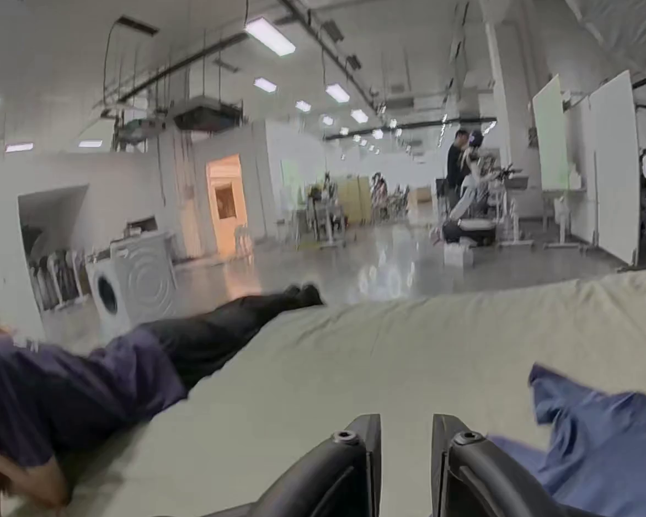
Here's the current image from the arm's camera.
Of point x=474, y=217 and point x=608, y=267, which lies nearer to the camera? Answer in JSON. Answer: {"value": "point x=608, y=267"}
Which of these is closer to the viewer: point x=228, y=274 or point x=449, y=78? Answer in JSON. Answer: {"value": "point x=228, y=274"}
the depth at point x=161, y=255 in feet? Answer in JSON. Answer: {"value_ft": 8.5}
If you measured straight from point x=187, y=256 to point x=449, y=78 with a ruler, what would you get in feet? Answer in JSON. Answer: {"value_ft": 24.9}
